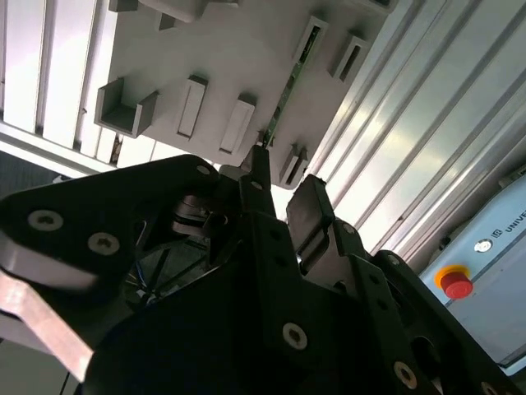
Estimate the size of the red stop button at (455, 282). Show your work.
Physical span: about 3.1 cm
Edges: (450, 272), (463, 298)
Span in the image = sqrt((463 - 450)^2 + (298 - 272)^2) = 29 px
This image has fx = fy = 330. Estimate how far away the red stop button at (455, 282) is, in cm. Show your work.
Depth = focal length * physical span / span in the image = 330 * 3.1 / 29 = 35.3 cm
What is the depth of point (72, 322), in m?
0.062
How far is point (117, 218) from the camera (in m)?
0.078
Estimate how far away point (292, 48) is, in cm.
27.6
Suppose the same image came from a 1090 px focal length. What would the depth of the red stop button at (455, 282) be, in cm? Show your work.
Depth = focal length * physical span / span in the image = 1090 * 3.1 / 29 = 116.5 cm
